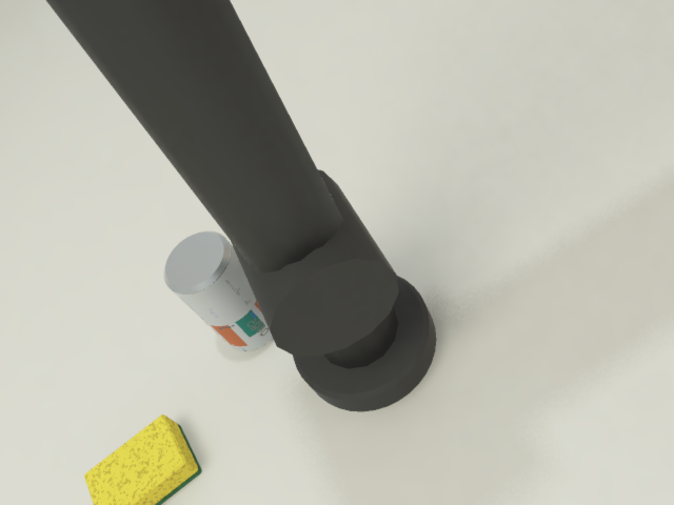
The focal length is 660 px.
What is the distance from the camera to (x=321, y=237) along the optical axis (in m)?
0.437

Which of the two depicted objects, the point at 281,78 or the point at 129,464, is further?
the point at 281,78

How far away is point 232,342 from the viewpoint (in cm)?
64.1

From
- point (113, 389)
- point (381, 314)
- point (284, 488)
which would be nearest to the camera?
point (381, 314)

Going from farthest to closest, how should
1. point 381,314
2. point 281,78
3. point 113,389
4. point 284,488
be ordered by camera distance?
point 281,78 → point 113,389 → point 284,488 → point 381,314

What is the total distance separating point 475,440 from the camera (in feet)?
1.745

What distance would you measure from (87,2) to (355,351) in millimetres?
343

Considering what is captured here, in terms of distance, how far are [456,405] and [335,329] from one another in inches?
5.68

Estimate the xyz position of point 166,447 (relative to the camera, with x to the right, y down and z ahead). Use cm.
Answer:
(-15.2, 17.5, 59.0)

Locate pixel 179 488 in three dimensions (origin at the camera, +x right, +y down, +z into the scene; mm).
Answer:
(-142, 213, 595)

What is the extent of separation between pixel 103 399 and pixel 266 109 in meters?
0.449

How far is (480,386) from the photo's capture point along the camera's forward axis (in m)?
0.555

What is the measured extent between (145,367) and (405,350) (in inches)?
11.52

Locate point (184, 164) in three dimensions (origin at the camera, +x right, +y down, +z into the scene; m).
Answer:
(-0.084, -0.049, 0.367)

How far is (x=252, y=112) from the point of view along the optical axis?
0.351 metres

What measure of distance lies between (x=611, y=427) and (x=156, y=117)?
1.306ft

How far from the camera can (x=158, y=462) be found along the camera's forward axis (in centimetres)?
58.5

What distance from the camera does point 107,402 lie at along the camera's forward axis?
683 mm

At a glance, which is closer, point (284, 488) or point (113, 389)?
point (284, 488)

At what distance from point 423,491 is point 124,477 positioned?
266mm

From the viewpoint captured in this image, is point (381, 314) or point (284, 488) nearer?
point (381, 314)

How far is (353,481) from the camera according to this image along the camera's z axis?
548mm

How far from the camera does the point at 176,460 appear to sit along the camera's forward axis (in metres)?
0.580
